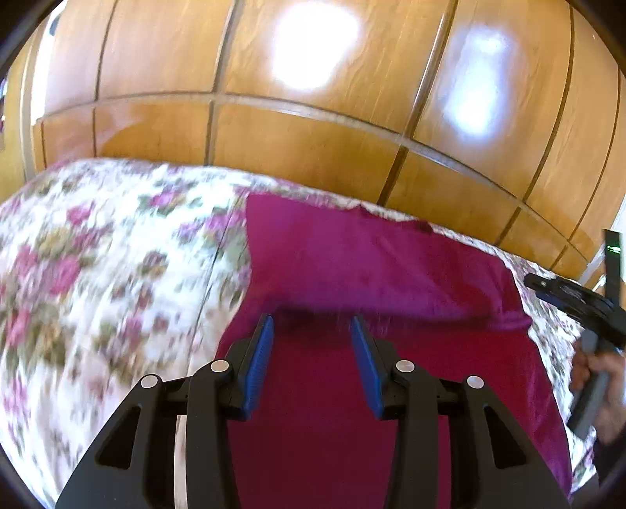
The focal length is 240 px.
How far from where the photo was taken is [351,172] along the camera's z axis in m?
0.46

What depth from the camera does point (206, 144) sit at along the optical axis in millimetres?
430

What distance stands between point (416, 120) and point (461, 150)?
12.2cm

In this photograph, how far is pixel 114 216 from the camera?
0.24m

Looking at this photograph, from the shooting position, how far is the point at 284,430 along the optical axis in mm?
126

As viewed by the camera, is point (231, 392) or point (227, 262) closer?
point (231, 392)

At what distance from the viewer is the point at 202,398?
0.06m

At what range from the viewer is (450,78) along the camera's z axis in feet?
1.01

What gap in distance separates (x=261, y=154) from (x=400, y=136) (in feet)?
0.92

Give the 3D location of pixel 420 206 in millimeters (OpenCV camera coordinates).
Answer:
(241, -123, 494)

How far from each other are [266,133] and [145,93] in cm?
31.3

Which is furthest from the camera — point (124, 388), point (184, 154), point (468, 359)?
point (184, 154)

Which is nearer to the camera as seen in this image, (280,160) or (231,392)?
(231,392)

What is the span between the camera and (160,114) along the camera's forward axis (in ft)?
1.23

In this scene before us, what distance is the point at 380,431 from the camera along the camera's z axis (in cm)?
13.7

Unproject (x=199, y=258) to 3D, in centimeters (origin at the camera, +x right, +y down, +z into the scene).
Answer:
(-11.8, -0.3, 23.4)

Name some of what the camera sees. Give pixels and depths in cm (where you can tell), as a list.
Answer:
- floral bedspread (98, 255)
- glossy wooden wardrobe (313, 117): 39.6 cm
- magenta garment (372, 266)

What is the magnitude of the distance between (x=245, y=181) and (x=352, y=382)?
1.093 feet
